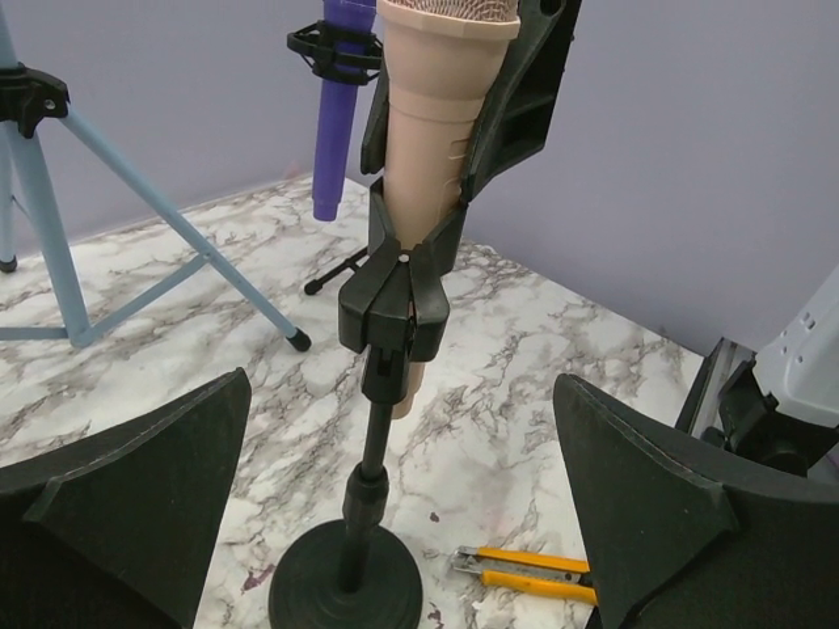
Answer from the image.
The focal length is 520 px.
Query: Is the sign of range_to(the beige mic located at [443, 45]) minus range_to(the purple mic located at [354, 20]) positive or negative?
[A] positive [B] negative
Result: B
Query: Suppose the purple mic located at [354, 20] were carried across to the other side of the gripper. Would the gripper then be to the left of it, as the camera sees it?
[A] no [B] yes
Result: B
